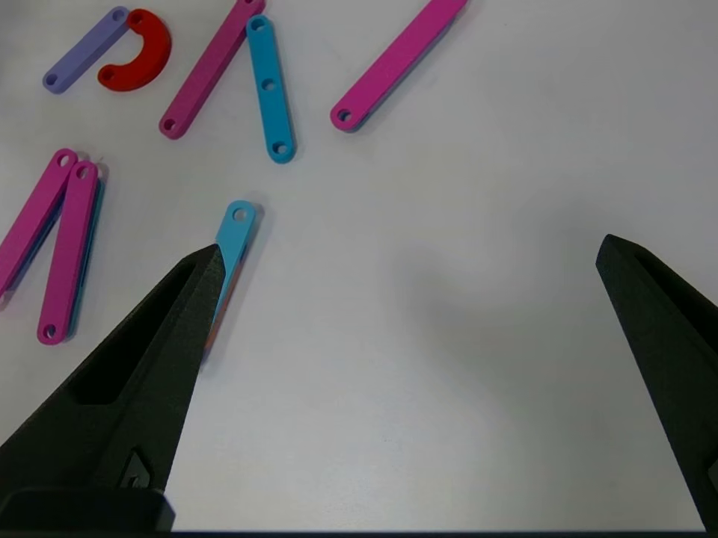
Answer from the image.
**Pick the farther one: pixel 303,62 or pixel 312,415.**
Pixel 303,62, it's more distant.

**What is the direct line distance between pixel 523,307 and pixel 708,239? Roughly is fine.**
I'd say 11 cm.

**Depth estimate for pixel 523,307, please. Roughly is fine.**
Depth: 28 cm.

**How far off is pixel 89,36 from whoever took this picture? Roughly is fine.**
That's 38 cm.

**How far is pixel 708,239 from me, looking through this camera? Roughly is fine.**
Looks like 28 cm.

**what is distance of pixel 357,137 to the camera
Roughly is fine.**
Approximately 33 cm.

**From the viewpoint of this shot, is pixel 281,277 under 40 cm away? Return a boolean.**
True

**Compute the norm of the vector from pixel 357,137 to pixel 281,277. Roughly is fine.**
Somewhere around 11 cm.

